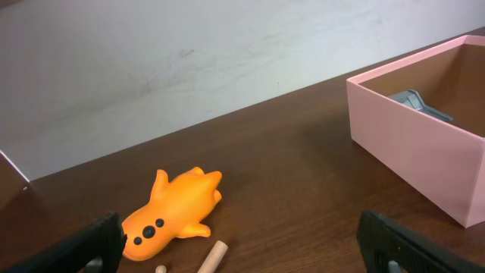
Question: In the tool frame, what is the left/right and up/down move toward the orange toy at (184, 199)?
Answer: 73 millimeters to the left, 135 millimeters down

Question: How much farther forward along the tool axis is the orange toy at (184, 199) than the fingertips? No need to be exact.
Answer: 172 millimeters

